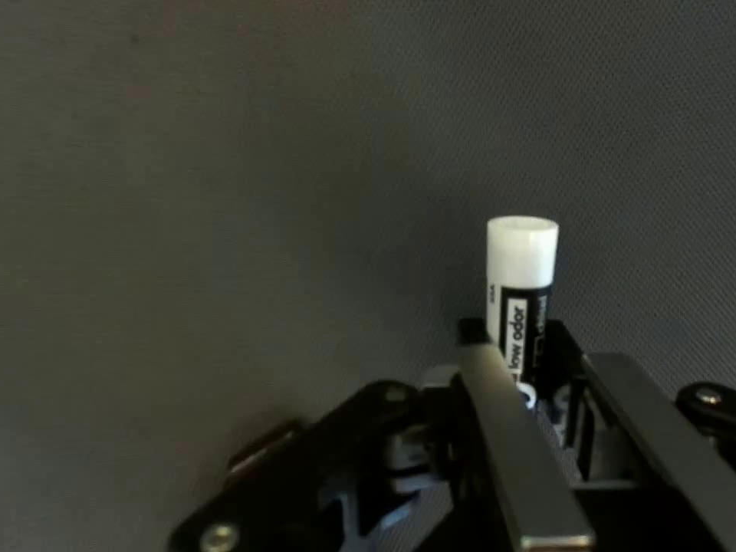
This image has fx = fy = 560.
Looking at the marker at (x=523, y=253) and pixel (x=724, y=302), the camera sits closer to the marker at (x=523, y=253).
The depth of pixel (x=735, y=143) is 0.178 m.
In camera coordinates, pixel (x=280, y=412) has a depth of 0.187 m.
